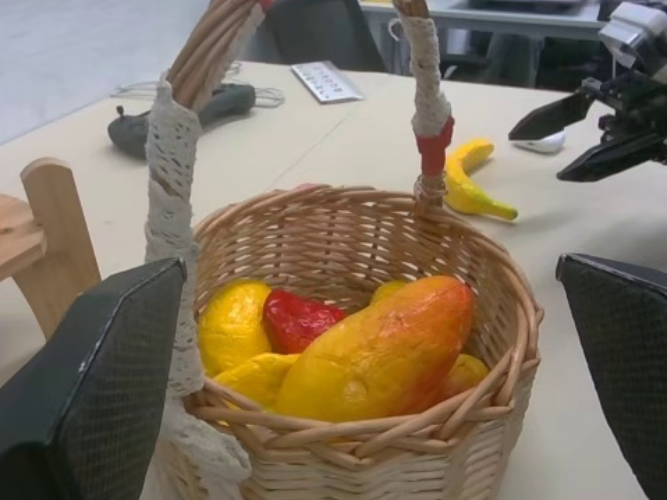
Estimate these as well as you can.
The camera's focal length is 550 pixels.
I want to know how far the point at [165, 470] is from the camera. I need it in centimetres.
~28.5 centimetres
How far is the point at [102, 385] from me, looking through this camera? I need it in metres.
~0.064 metres
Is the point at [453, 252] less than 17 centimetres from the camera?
no
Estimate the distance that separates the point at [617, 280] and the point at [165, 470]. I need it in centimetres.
~26.2 centimetres
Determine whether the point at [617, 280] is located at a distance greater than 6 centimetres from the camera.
yes
